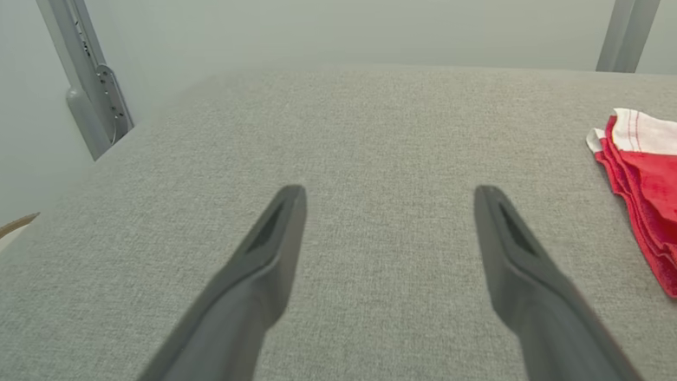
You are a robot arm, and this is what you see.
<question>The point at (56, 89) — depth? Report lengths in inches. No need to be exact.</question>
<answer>It's 29 inches away.</answer>
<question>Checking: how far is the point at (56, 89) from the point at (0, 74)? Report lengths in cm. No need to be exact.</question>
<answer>Around 12 centimeters, point to point.</answer>
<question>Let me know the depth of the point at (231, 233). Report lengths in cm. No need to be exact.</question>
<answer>Roughly 27 centimeters from the viewpoint.</answer>
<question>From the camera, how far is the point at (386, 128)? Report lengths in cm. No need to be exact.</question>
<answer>It's about 35 centimeters away.</answer>
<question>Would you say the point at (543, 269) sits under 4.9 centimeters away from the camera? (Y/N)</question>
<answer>N</answer>
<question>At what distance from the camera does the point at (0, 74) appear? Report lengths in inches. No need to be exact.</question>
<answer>I'd say 25 inches.</answer>
